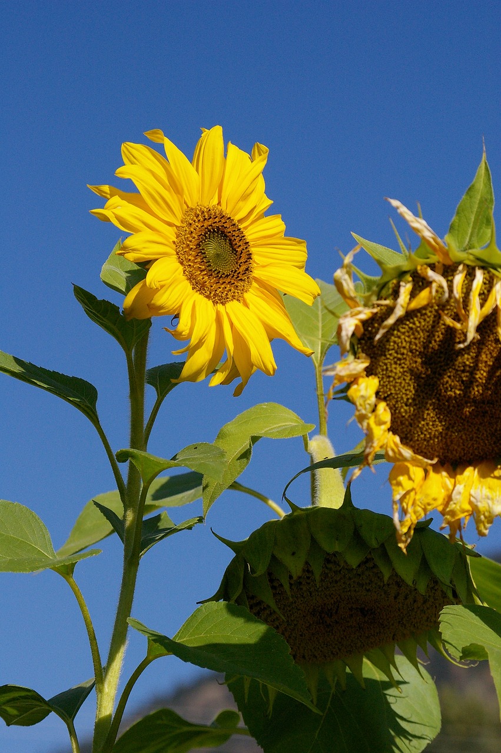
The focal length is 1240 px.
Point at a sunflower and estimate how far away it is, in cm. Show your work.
Location: (209, 255)
Opposite edges: (155, 130), (268, 374)
Size in the image = √((268 − 155)² + (374 − 130)²) = 269 px
Physical size ≈ 22.0 cm
Depth = focal length × physical size ÷ size in the image = 1240 × 22.0 ÷ 269 = 101.4 cm
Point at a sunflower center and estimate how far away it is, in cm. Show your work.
Location: (347, 610)
Opposite edges: (252, 613), (448, 602)
Size in the image = √((448 − 252)² + (613 − 602)²) = 196 px
Physical size ≈ 15.9 cm
Depth = focal length × physical size ÷ size in the image = 1240 × 15.9 ÷ 196 = 100.6 cm
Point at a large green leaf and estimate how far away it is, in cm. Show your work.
Location: (231, 647)
Opposite edges: (130, 620), (304, 675)
Size in the image = √((304 − 130)² + (675 − 620)²) = 182 px
Physical size ≈ 13.1 cm
Depth = focal length × physical size ÷ size in the image = 1240 × 13.1 ÷ 182 = 89.3 cm
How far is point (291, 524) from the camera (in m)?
0.95
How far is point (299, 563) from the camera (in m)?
0.94
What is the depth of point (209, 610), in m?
0.93
